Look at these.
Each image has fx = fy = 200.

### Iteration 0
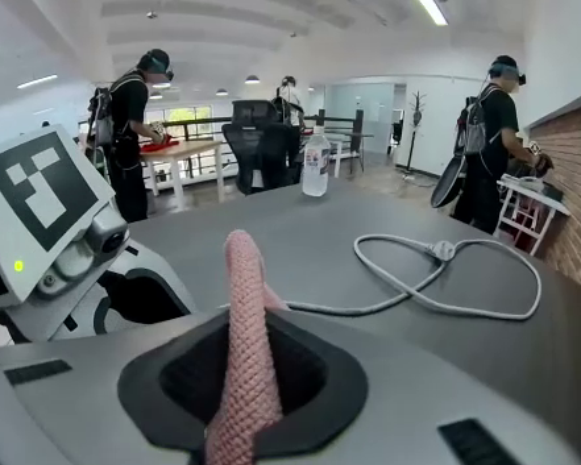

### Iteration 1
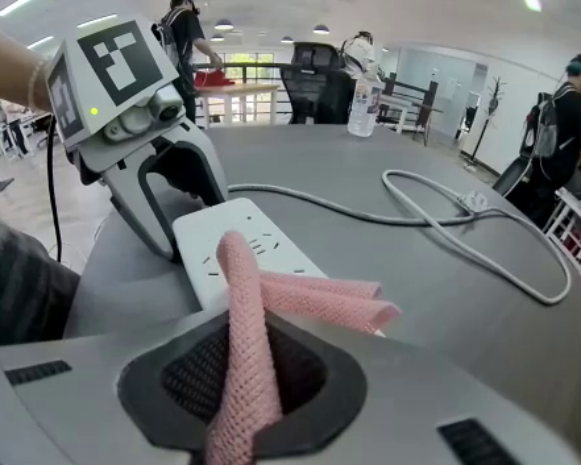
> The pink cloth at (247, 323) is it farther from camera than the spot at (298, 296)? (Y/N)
N
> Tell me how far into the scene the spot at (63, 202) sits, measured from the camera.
1.20 meters
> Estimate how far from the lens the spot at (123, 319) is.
0.12 meters
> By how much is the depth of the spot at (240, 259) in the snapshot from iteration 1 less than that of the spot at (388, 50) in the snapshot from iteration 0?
3.24 meters
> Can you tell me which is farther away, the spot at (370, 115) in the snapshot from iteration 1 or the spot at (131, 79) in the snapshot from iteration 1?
the spot at (370, 115) in the snapshot from iteration 1
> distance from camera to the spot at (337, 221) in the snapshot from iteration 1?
0.24 meters
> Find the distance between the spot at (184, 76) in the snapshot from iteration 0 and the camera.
3.37 meters
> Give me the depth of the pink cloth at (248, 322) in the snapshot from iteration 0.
0.09 meters
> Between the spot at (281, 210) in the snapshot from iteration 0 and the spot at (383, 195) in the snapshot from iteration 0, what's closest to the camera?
the spot at (281, 210) in the snapshot from iteration 0
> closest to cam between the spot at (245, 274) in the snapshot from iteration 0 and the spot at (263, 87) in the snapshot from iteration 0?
the spot at (245, 274) in the snapshot from iteration 0
